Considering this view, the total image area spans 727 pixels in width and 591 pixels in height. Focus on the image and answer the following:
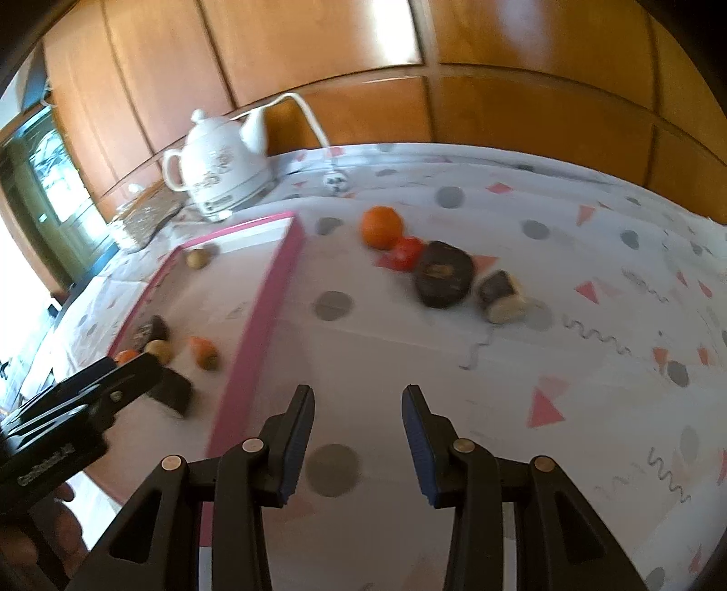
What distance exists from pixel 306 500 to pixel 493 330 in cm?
15.8

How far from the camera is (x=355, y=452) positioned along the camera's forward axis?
0.462 feet

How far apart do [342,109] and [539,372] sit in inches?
18.21

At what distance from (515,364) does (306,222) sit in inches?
10.08

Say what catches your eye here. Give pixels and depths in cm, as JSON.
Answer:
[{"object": "tomato", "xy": [407, 253], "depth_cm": 21.5}, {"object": "dark fruit", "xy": [443, 272], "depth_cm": 18.9}]

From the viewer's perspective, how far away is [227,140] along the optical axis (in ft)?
1.08

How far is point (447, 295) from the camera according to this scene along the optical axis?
184mm

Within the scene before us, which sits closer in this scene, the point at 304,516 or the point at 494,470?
the point at 494,470

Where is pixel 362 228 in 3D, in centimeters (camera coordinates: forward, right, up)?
(24.1, 0.5, 7.8)

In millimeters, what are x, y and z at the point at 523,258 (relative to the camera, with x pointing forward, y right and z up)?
(215, 149, 51)

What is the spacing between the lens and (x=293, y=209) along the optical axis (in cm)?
32.2

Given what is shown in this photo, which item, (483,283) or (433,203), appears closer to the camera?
(483,283)

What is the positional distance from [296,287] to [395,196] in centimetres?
15.9

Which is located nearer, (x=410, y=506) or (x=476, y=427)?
(x=410, y=506)

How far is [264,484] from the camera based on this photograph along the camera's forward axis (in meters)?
0.06

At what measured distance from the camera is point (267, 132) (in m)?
0.44

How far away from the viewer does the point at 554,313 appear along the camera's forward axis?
17.5 centimetres

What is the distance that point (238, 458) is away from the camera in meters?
0.07
